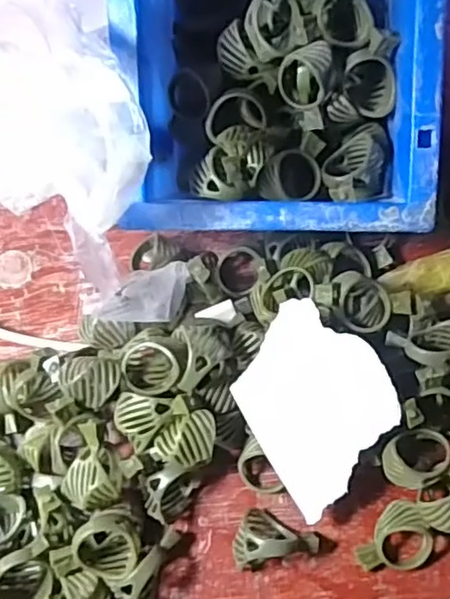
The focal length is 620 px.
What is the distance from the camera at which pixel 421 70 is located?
0.22m

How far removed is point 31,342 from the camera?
29.1cm

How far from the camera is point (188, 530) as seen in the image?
0.26 meters

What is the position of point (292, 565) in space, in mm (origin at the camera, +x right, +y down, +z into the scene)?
(28, 109, 251)

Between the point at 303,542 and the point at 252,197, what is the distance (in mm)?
141

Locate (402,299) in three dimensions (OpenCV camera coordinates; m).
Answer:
(0.074, 0.000, 0.253)

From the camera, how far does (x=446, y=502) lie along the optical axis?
0.752 ft

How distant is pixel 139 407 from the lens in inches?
9.80

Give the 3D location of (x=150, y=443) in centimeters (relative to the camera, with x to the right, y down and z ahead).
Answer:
(-2.8, 5.7, 24.6)

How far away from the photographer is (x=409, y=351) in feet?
0.81

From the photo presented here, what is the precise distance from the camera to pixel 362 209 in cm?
23.5

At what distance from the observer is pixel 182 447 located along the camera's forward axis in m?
0.24

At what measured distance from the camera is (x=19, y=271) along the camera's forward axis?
0.31 meters
